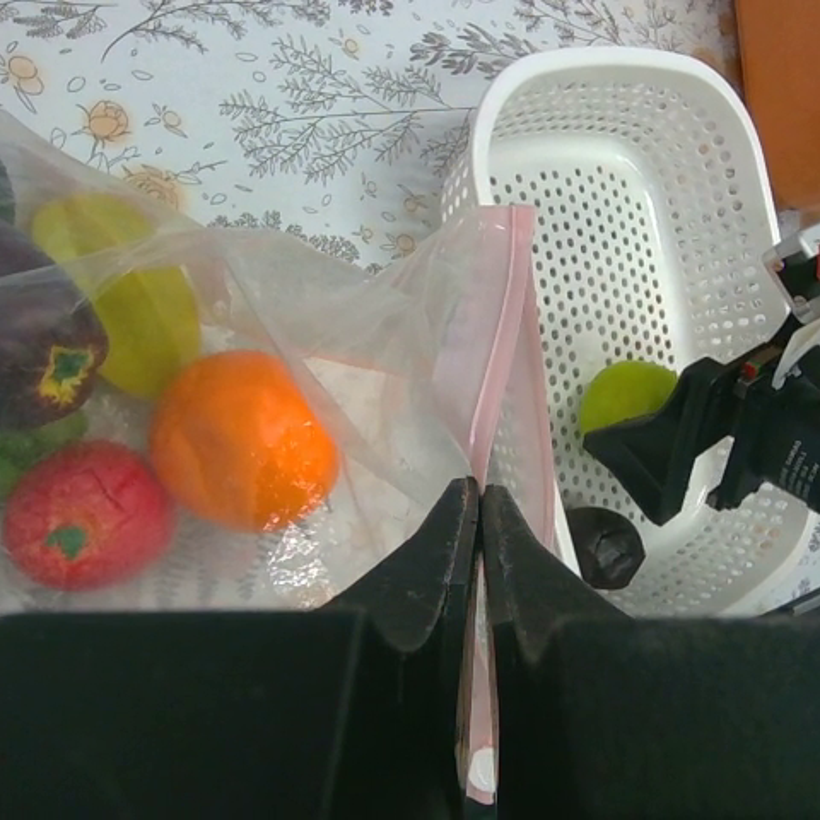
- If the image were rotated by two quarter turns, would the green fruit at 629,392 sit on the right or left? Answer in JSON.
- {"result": "left"}
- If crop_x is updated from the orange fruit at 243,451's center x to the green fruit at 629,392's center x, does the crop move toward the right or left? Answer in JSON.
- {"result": "right"}
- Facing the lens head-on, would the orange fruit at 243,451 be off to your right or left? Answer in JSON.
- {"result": "right"}
